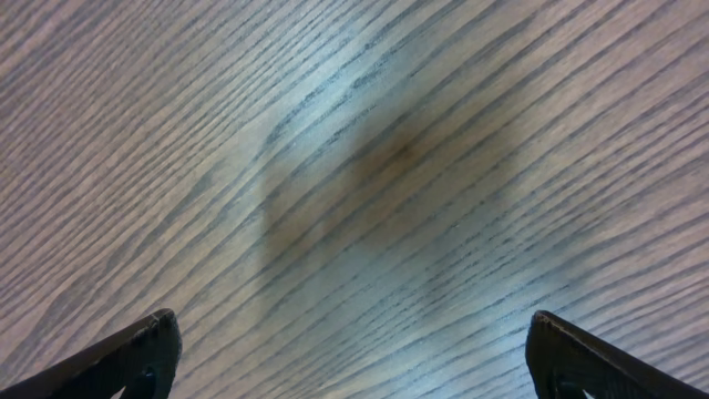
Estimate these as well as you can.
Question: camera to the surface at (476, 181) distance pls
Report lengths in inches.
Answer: Along the camera's viewing axis, the surface at (476, 181) is 6.0 in out.

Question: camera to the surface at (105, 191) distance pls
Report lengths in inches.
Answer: Along the camera's viewing axis, the surface at (105, 191) is 6.8 in out.

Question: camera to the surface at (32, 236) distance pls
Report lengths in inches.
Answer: Along the camera's viewing axis, the surface at (32, 236) is 7.2 in out.

